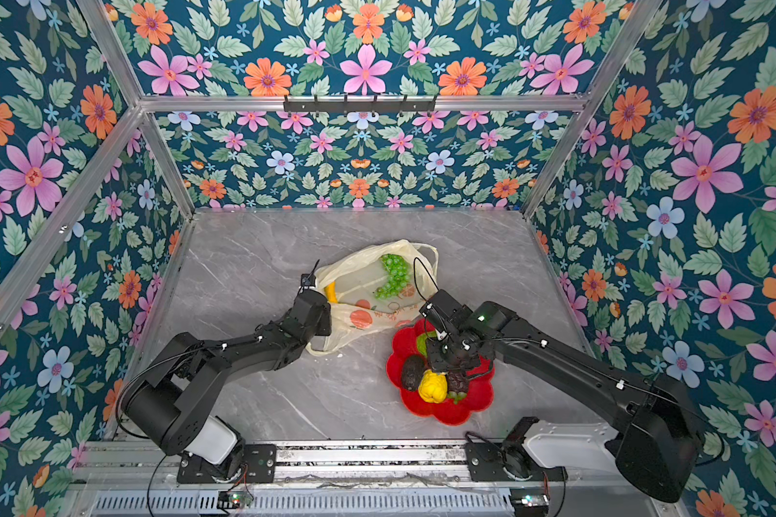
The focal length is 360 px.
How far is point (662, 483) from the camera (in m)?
0.418
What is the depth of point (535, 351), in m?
0.510
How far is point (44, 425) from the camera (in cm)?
68.8
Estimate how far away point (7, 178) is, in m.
0.600
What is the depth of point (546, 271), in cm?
112.4
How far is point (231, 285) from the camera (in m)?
1.042
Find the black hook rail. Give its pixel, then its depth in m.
(344, 107), 0.937 m
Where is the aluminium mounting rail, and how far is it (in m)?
(328, 468), 0.757 m
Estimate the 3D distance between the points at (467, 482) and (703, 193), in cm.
73.1
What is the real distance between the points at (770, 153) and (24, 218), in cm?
126.0
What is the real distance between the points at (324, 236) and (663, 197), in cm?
84.2
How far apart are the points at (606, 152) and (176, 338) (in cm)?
106.7
